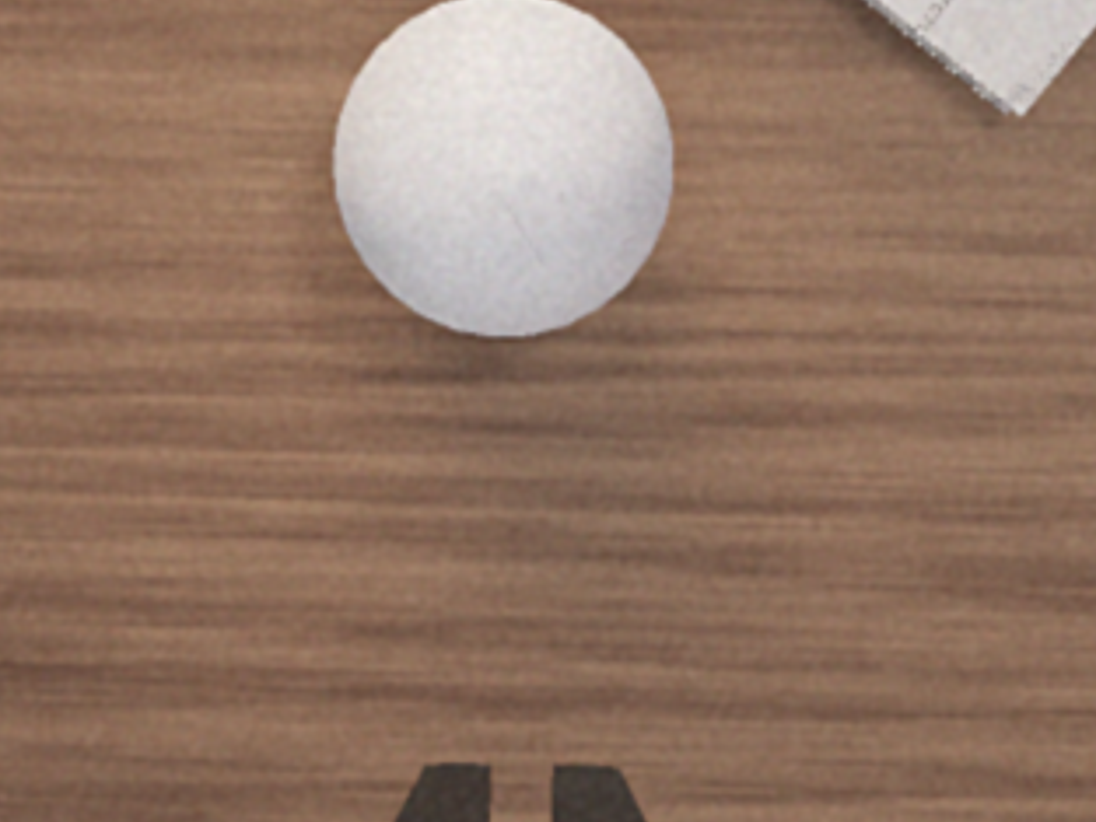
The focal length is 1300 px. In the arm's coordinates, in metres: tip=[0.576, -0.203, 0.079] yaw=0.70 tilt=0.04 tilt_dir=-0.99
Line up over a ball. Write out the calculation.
Ball: at (502, 166)
Going straight down, the gripper lands at: (531, 367)
Offset right in the image ≈ -0.006 m
Offset up in the image ≈ 0.048 m
Image right, in the arm's axes = (cos(yaw), sin(yaw)) = (cos(0.70), sin(0.70)) = (0.765, 0.644)
Image up, in the arm's axes = (-sin(yaw), cos(yaw)) = (-0.644, 0.765)
Move = offset right × image right + offset up × image up = -0.006 × (0.765, 0.644) + 0.048 × (-0.644, 0.765) = (-0.036, 0.033) m
Target = tip + move = (0.576, -0.203) + (-0.036, 0.033) = (0.540, -0.170) m
Length of the move = √((-0.036)² + 0.033²) = 0.049 m
Lined up before moving (within 0.02 m)? 0.049 ≥ 0.02, so no
